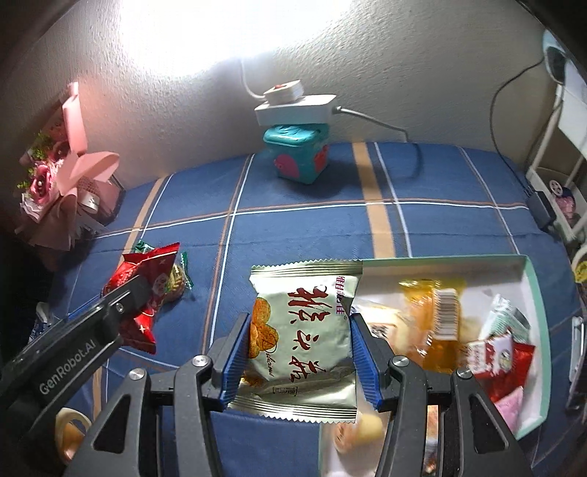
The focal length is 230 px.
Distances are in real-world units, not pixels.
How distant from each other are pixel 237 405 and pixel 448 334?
17.6 cm

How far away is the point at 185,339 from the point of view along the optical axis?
0.800 ft

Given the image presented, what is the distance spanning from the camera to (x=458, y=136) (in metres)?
0.326

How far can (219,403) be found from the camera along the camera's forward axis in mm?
61

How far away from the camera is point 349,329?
0.104 metres

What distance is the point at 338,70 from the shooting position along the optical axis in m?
0.260

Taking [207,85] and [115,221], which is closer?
[207,85]

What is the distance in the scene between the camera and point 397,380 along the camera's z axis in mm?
68

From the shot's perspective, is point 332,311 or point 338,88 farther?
point 338,88

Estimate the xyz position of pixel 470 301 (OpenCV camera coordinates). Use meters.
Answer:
(0.208, 0.052, 0.208)

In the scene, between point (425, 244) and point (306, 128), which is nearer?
point (425, 244)

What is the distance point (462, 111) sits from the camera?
27.5 centimetres

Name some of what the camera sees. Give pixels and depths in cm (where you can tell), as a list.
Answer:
- box (534, 330)
- silver chip packet (305, 338): 10.2 cm

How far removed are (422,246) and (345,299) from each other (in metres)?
0.200

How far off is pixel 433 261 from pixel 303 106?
250mm

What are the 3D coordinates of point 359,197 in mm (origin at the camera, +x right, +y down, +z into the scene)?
(89, -87, 307)

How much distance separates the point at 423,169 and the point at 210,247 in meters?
0.367

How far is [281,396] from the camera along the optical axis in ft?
0.316
